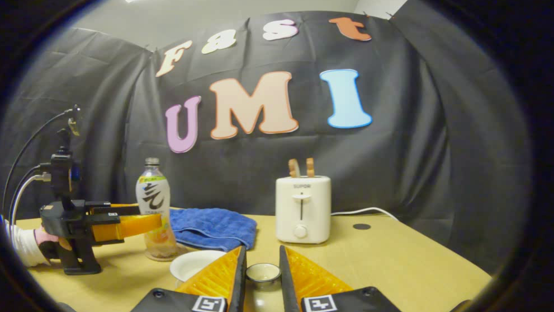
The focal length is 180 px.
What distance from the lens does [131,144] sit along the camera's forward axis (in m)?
0.87

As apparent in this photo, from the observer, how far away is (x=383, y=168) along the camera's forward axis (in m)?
0.67

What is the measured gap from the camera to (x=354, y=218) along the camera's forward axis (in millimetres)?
614

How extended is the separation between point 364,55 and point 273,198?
0.96 metres

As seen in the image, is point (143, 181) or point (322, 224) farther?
point (322, 224)

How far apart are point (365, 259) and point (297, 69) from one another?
0.89 meters

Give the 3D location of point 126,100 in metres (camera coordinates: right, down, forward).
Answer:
(-1.046, -0.496, 0.884)

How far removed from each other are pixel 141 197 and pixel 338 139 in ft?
2.38

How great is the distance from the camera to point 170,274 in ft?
0.66

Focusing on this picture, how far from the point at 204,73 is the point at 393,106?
100.4 cm

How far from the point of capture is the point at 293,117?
0.78 meters

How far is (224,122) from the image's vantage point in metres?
0.81

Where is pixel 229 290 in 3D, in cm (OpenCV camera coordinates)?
(-2.4, 8.0, 6.7)

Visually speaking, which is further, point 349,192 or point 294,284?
point 349,192

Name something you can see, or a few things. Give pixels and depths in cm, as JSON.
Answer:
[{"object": "empty white dish", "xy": [194, 263], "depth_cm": 18.5}, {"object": "small lid", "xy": [263, 273], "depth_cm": 10.9}, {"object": "teacup", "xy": [260, 306], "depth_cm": 7.5}]

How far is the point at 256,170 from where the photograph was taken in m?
0.79

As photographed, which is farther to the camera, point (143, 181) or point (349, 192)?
point (349, 192)

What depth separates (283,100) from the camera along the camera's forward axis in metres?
0.78
